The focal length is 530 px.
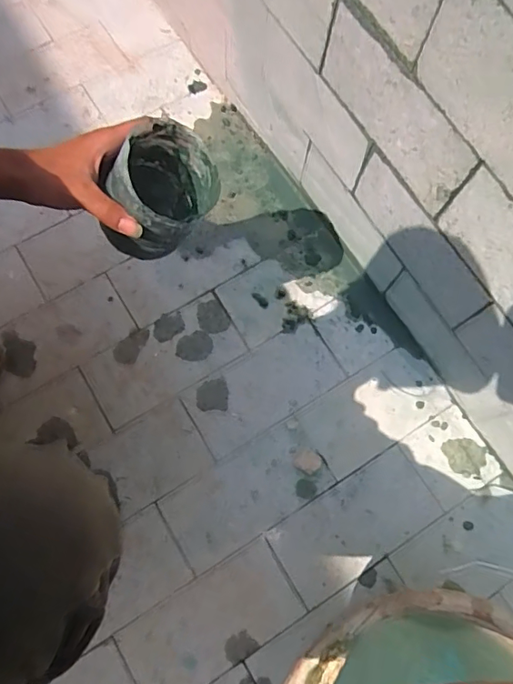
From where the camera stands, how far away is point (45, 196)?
0.445 metres

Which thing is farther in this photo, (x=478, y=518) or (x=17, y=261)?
(x=17, y=261)

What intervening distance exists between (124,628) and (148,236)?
0.437m

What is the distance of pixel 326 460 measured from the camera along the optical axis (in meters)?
0.657

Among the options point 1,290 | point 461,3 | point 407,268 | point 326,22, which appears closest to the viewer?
point 461,3

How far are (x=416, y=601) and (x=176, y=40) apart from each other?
2.853 feet

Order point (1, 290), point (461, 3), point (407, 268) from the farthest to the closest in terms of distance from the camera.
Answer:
point (1, 290) > point (407, 268) > point (461, 3)

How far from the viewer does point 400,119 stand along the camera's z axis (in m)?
0.491

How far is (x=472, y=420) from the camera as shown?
66.7 centimetres

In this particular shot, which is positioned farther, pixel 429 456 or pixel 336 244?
pixel 336 244

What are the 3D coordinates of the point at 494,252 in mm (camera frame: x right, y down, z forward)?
(215, -81, 475)

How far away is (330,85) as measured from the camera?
0.557 metres

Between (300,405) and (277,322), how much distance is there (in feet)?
0.388

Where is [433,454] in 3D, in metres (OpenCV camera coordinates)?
(0.224, 0.143, 0.667)

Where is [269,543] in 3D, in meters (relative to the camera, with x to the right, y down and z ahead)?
(0.016, 0.242, 0.631)

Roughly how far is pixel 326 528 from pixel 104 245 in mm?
484

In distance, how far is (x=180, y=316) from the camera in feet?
2.355

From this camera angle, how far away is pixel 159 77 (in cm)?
83.2

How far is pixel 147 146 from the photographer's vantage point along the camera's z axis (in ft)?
1.517

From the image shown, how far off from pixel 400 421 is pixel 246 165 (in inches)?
17.25

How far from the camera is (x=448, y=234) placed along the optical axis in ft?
1.689

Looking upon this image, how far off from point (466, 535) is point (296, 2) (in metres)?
0.628

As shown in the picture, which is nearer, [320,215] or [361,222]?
[361,222]
